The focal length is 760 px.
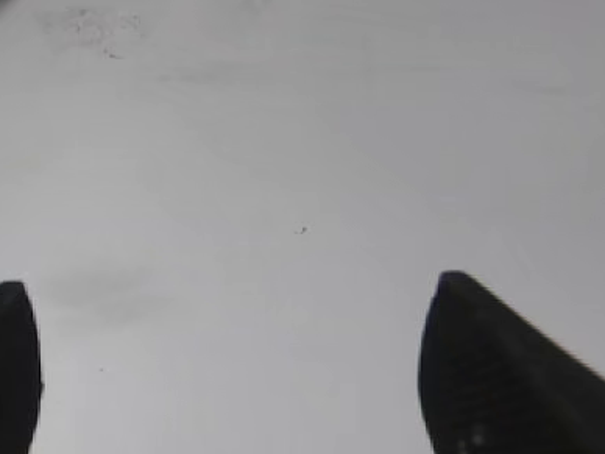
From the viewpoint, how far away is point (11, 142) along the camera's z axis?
1.288 feet

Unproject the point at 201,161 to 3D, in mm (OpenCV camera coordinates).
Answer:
(-53, -34, 397)

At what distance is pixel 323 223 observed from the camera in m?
0.382

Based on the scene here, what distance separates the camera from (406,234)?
0.383 m

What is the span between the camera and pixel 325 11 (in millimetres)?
468

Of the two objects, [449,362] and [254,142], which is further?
[254,142]

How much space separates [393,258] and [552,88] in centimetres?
15.4

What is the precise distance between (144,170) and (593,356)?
0.229 m

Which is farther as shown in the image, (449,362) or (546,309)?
(546,309)

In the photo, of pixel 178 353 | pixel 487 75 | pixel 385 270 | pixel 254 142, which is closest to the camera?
pixel 178 353

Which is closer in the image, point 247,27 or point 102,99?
point 102,99

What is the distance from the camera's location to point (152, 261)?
362mm

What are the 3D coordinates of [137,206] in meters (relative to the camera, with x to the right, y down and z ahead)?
(-0.082, -0.010, 0.378)

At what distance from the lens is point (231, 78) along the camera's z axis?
431 millimetres

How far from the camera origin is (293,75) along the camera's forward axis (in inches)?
17.17

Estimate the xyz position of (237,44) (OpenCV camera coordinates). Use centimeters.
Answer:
(-3.8, -10.8, 44.6)

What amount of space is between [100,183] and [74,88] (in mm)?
69

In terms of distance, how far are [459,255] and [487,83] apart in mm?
119

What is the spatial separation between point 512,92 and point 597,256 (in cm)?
10.9

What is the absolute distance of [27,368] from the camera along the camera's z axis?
0.111 m

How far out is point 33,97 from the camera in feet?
1.346

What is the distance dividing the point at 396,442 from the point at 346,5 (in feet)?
0.881

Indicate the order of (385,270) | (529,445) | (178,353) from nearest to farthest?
(529,445)
(178,353)
(385,270)
